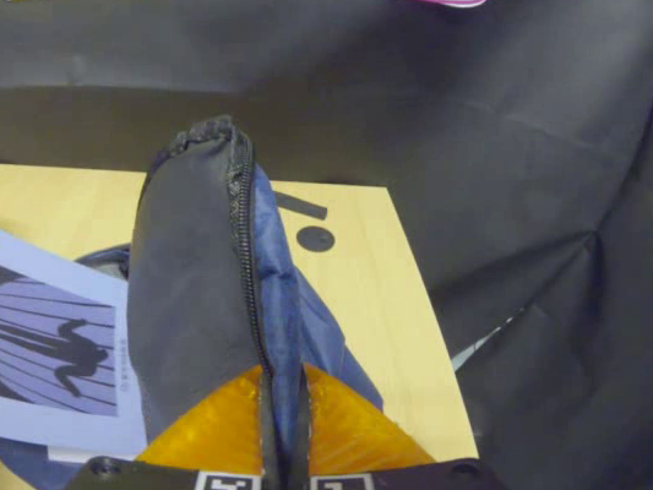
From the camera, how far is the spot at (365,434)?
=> Estimated at 3.9 inches.
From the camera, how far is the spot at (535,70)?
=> Estimated at 19.7 inches.
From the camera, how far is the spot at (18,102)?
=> Estimated at 20.4 inches.
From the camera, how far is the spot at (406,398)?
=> Estimated at 16.5 inches.
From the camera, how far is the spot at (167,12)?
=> Estimated at 17.7 inches.
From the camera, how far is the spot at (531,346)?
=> Estimated at 32.5 inches.
